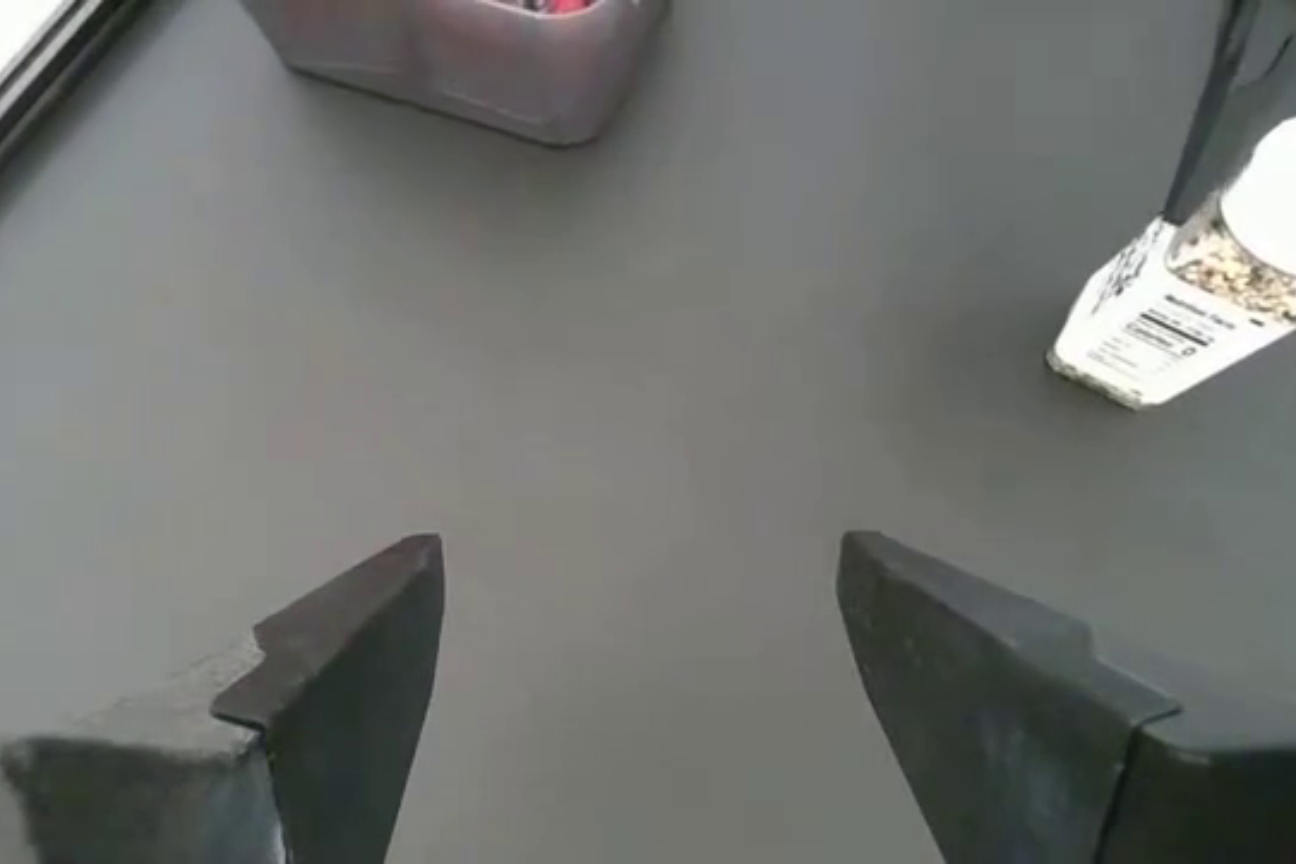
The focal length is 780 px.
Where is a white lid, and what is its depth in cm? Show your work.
Position in the image: (1270, 202)
Edge pixels: (1272, 133), (1272, 265)
Apparent span = 265 - 133 = 132 px
Physical span: about 3.6 cm
Distance = focal length * physical span / apparent span = 780 * 3.6 / 132 = 21.3 cm
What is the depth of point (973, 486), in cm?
29.4
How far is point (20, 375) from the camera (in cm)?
34.0
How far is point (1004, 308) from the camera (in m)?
0.32
